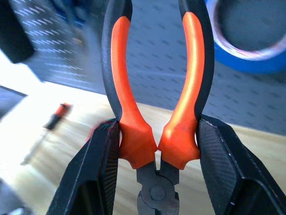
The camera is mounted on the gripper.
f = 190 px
depth from camera for the screwdriver at (57, 115)
(in millimetres) -> 503
In this picture, how far from the camera is the pliers at (137, 141)? (in millimetres) -> 90
Distance of the spot at pixel (20, 170) from the lens? (in millimetres) -> 435
Which one is closer to the lens, the spot at pixel (26, 33) or the spot at pixel (136, 126), in this image? -> spot at pixel (136, 126)
how far away is the spot at pixel (136, 140) from the camera in this shot
(in millimetres) -> 90
